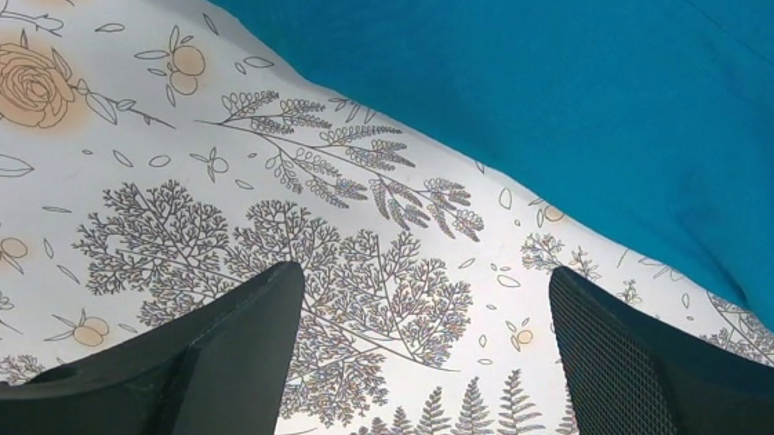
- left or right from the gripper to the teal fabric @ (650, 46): right
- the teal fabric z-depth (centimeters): 18.2
